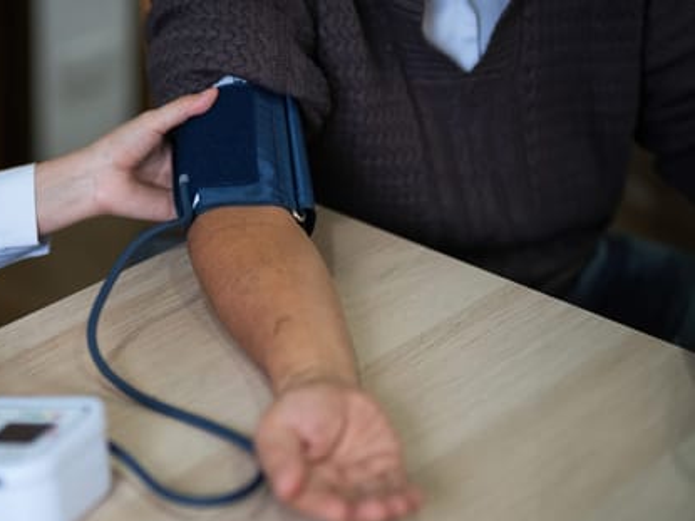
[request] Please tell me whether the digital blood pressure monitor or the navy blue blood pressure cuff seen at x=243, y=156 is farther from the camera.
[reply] the navy blue blood pressure cuff
